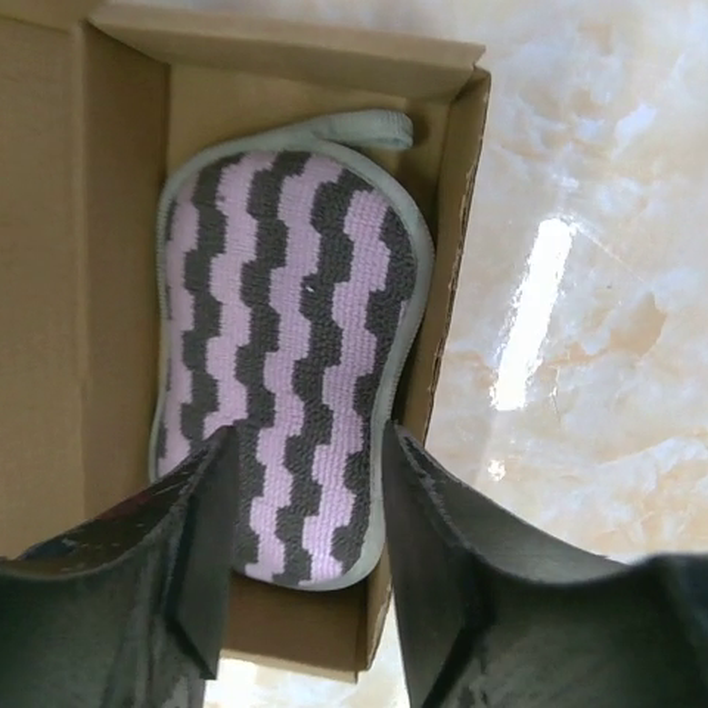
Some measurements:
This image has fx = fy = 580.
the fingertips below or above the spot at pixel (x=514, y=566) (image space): Above.
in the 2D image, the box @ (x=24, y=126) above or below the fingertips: Above.
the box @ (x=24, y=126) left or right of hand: Left.
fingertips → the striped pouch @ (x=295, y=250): 2.1 in.
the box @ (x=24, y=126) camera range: 5.3 in.
